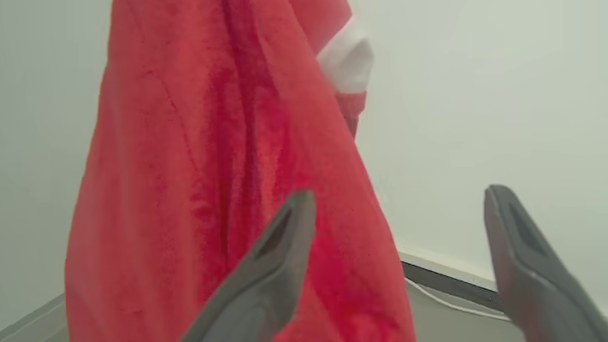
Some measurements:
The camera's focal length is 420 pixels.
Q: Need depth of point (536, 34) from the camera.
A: Approximately 52.1 cm
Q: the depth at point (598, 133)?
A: Approximately 51.9 cm
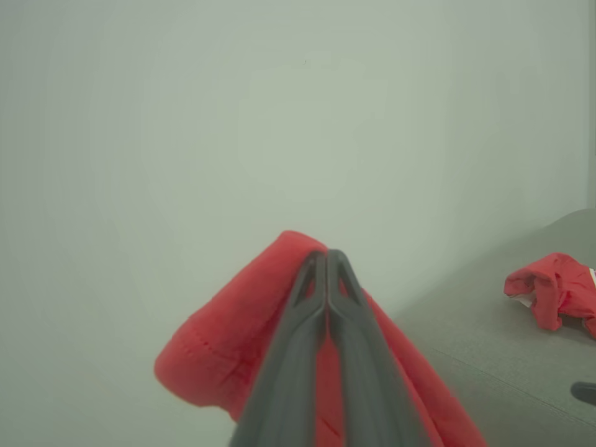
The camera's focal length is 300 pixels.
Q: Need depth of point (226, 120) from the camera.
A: Approximately 55.3 cm
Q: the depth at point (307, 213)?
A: Approximately 65.0 cm
